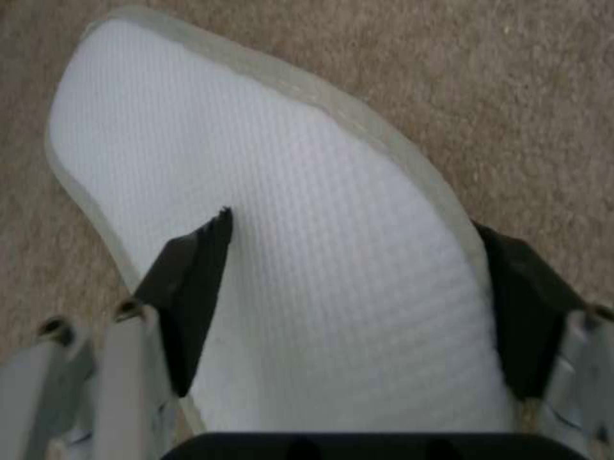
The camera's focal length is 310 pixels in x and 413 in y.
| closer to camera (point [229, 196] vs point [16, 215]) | point [229, 196] |
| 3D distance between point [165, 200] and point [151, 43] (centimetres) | 6.4 |
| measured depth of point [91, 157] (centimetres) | 16.6 |
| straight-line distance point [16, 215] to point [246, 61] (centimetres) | 16.0 |
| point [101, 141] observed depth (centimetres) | 16.4 |
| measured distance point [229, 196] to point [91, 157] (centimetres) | 8.9 |
